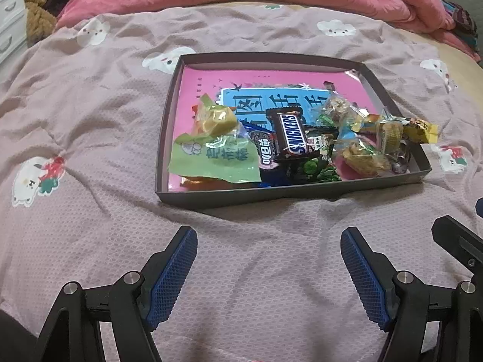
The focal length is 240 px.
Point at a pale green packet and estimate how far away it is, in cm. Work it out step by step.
Position in the image: (230, 158)
Endpoints: (171, 151), (259, 163)
Apparent span = √((259 - 171)² + (163 - 151)²) = 89 px
Physical span ≈ 7.8 cm
Depth = focal length · physical span / apparent span = 240 · 7.8 / 89 = 21.0 cm
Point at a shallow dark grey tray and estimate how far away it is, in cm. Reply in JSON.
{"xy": [194, 199], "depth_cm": 19.3}
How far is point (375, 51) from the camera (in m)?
0.422
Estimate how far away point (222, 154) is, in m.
0.201
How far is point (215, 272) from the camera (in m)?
0.179
